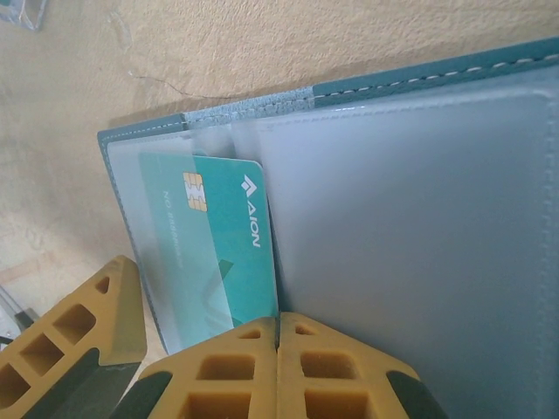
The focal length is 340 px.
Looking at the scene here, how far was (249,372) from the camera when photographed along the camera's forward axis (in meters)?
0.073

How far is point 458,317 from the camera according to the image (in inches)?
2.59

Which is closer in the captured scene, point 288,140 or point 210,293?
point 288,140

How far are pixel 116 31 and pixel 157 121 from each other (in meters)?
0.035

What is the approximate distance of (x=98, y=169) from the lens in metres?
0.157

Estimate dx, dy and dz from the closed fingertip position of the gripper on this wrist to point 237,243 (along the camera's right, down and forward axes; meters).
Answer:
(-0.012, -0.024, 0.002)

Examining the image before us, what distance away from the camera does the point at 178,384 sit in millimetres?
60

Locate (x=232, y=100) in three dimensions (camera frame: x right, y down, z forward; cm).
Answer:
(-1.2, -2.8, 9.0)

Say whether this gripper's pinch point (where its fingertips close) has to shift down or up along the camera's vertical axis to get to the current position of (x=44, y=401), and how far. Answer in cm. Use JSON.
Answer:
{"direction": "down", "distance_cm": 2.1}

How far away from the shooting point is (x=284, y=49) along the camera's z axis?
75mm

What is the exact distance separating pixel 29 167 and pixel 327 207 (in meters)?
0.232

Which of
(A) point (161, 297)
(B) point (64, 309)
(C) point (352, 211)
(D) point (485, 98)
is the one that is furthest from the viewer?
(A) point (161, 297)

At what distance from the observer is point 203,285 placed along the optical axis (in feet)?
0.379

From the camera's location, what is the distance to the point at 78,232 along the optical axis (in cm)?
20.4

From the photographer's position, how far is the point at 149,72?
0.109 metres

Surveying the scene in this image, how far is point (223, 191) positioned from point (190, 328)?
0.228 ft

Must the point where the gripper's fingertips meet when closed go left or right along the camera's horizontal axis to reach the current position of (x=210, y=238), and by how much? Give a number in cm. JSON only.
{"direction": "left", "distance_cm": 2.1}

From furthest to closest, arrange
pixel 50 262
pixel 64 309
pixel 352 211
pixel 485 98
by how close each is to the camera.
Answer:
pixel 50 262
pixel 64 309
pixel 352 211
pixel 485 98

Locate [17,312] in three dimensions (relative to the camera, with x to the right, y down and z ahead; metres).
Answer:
(-0.362, 0.147, 0.476)

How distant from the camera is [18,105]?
20.0 centimetres

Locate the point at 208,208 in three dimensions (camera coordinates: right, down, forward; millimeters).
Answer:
(-20, 0, 99)

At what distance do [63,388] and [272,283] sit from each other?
0.227 feet

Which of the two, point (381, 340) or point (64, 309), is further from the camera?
point (64, 309)

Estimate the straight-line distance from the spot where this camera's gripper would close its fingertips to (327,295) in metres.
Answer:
0.019

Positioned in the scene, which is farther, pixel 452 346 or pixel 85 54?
pixel 85 54

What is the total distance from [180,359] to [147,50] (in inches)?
3.55

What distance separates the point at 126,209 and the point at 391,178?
110 millimetres
